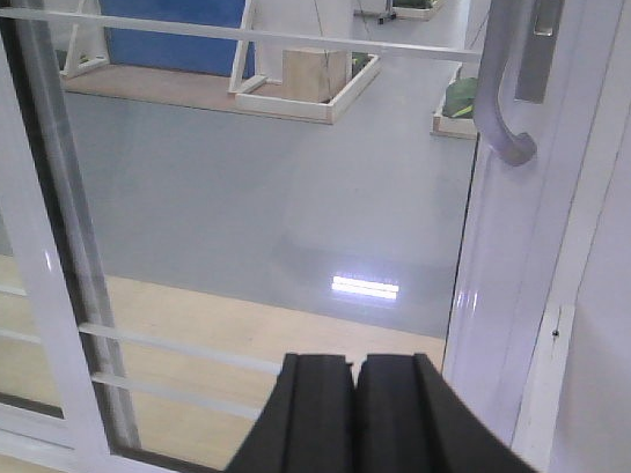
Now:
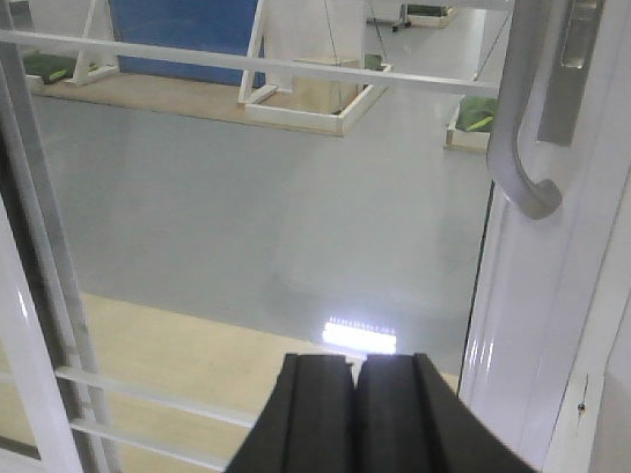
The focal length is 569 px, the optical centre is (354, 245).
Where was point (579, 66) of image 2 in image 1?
[549, 34]
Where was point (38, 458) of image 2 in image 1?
[62, 417]
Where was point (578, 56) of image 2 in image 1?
[548, 25]
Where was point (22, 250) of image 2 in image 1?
[50, 214]
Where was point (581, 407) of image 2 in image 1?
[555, 333]
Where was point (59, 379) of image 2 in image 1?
[82, 335]
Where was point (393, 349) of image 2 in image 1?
[391, 293]
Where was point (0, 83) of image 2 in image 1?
[34, 59]
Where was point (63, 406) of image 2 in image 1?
[85, 362]
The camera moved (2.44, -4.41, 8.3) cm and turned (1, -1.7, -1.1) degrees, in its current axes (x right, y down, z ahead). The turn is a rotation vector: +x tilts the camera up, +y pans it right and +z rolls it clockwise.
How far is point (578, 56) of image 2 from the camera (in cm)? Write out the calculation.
Match in image 1: (548, 25)
Lens distortion: small
With the camera's turn undone = (548, 25) rotated by (-1, 1.7, 1.1) degrees = (570, 38)
Disparity in y = 38 - 56 = -18 px
Pixels from centre = 38 - 245 = -207 px
Depth = (focal length · move down - pixels from centre · move ahead) / disparity = (569 · (-4.41) - (-207) · 8.3) / (-18) = (-2509.29 - (-1718.1)) / (-18) = -791.19 / (-18) = 44.0 cm
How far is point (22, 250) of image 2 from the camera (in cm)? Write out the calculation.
Match in image 1: (50, 214)
Lens distortion: small
With the camera's turn undone = (50, 214) rotated by (-1, 1.7, 1.1) degrees = (72, 219)
Disparity in x = 72 - 22 = 50 px
Pixels from centre = 72 - 354 = -282 px
Depth = (focal length · move right - pixels from centre · move ahead) / disparity = (569 · 2.44 - (-282) · 8.3) / 50 = (1388.36 - (-2340.6)) / 50 = 3728.96 / 50 = 74.6 cm
